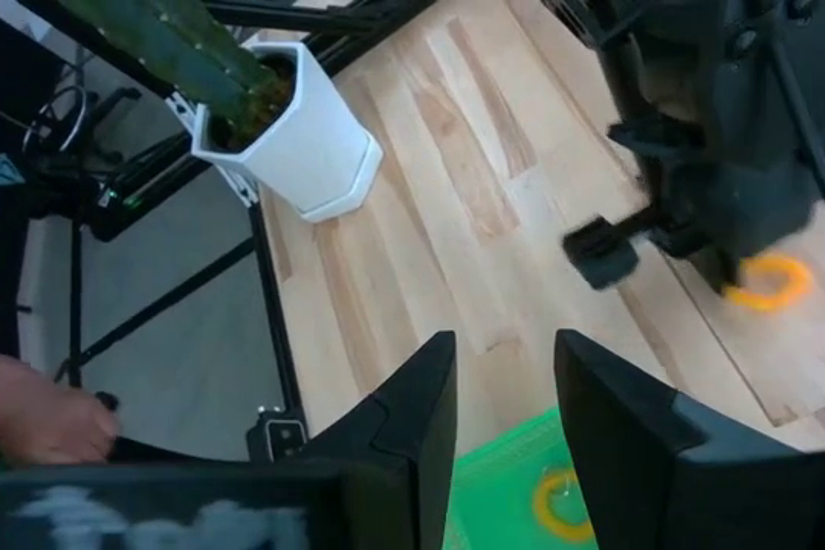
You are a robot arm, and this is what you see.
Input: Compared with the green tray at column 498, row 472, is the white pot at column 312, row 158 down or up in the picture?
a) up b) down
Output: a
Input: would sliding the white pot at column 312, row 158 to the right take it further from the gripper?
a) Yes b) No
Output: b
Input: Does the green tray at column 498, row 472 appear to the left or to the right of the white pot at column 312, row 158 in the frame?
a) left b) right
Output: b
